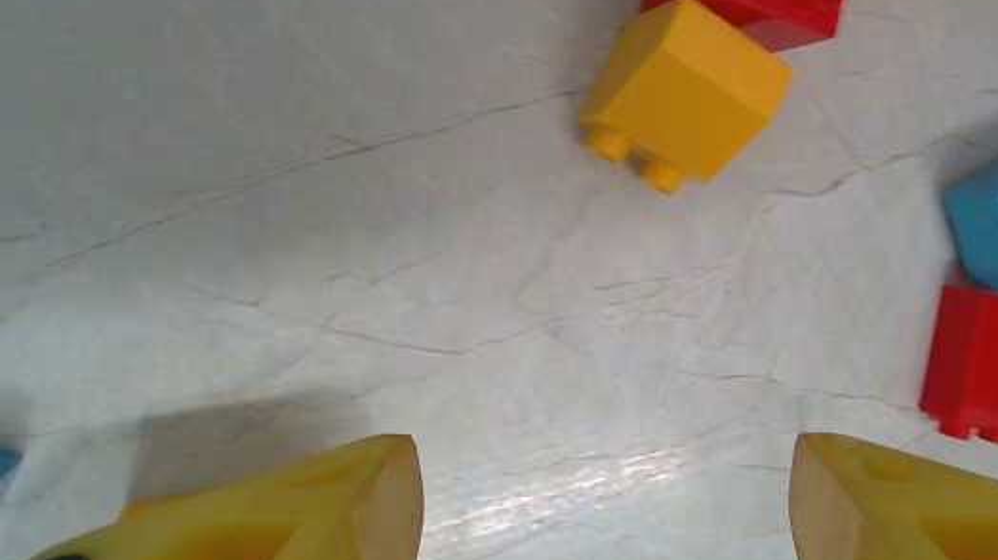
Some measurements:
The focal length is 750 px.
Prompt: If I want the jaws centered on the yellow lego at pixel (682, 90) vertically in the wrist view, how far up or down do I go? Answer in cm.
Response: up 2.2 cm

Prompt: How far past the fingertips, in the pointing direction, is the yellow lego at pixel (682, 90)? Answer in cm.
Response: 8.5 cm

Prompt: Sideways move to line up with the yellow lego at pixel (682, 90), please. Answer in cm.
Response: right 1.7 cm

